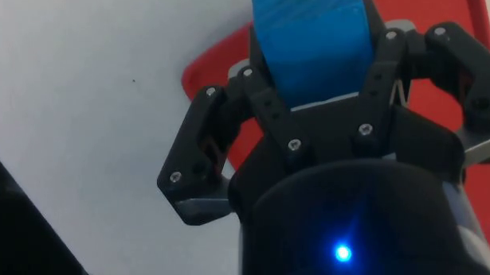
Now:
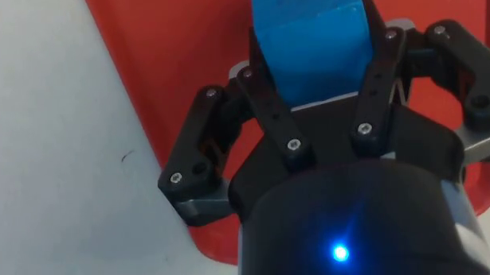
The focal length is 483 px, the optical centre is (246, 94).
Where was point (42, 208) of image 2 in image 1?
[193, 257]
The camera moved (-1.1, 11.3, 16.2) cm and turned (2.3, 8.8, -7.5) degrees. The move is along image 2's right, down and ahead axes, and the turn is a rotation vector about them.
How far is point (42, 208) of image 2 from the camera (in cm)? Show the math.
Match in image 1: (193, 257)
Lens distortion: small
Corrected for the turn = (193, 257) rotated by (-2.3, -8.8, 7.5) degrees = (91, 271)
Parallax in y = 271 - 208 = 63 px
Pixels from centre = 271 - 94 = 177 px
Depth = (focal length × move down - pixels from centre × move ahead) / parallax = (483 × 11.3 - 177 × 16.2) / 63 = (5457.9 - 2867.4) / 63 = 2590.5 / 63 = 41.1 cm
